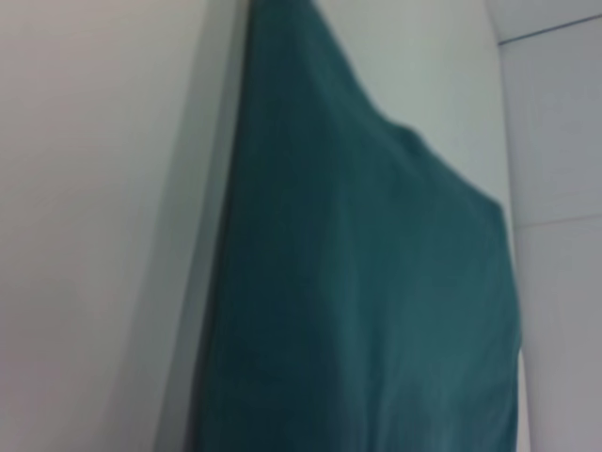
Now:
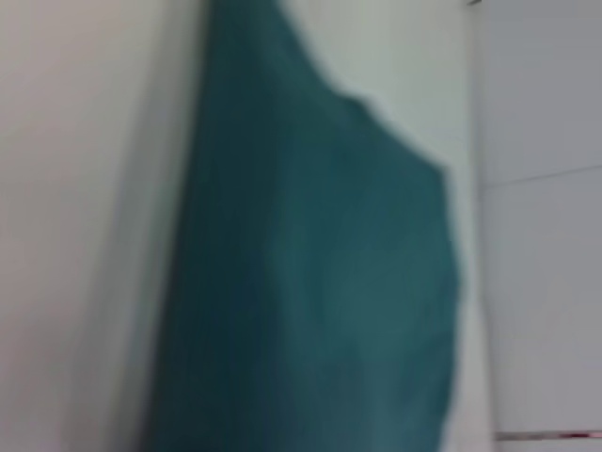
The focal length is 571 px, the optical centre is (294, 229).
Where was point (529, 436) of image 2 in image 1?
out of view
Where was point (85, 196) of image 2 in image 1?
[143, 192]
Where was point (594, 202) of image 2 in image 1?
out of view
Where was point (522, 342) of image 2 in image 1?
[571, 389]
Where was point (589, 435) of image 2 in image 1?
out of view
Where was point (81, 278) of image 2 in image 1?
[133, 286]
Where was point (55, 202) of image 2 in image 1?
[110, 196]
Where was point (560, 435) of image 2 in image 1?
out of view
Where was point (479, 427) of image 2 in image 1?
out of view
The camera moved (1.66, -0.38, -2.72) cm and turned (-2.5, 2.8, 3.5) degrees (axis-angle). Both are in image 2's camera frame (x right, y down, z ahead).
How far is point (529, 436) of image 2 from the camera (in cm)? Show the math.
In image 1: out of view, so can't triangulate
Depth by eye ≈ 75.0 cm
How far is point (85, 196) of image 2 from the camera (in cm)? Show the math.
In image 1: (143, 192)
Lens distortion: small
With the camera's turn undone = (143, 192) rotated by (2.5, -2.8, -3.5) degrees = (109, 177)
Parallax in x = 109 − 85 = 24 px
Pixels from centre = 109 − 294 = -185 px
Depth = (focal length × move right − pixels from centre × move ahead) ÷ parallax = (571 × 1.66 − (-185) × (-2.72)) ÷ 24 = (947.86 − 503.2) ÷ 24 = 444.66 ÷ 24 = 18.5 cm
